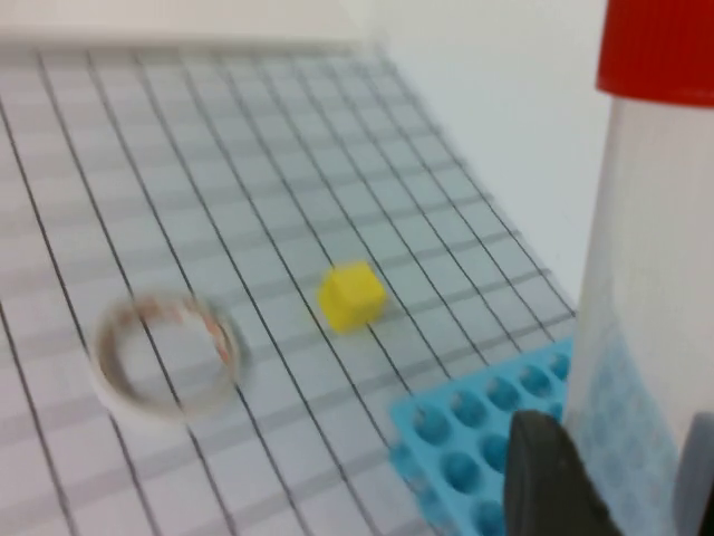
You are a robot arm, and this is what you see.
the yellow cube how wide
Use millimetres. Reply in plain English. The true width of the yellow cube is 52mm.
